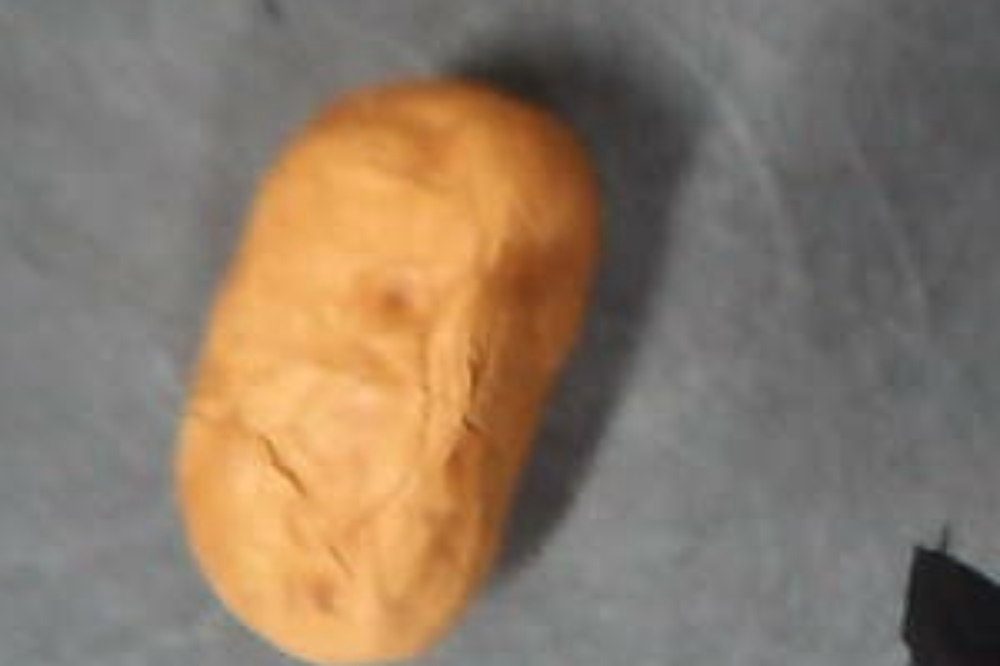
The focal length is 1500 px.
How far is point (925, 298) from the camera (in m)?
0.236
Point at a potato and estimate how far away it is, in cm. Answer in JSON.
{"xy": [401, 304], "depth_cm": 21.0}
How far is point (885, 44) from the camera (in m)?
0.237
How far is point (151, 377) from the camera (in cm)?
27.3
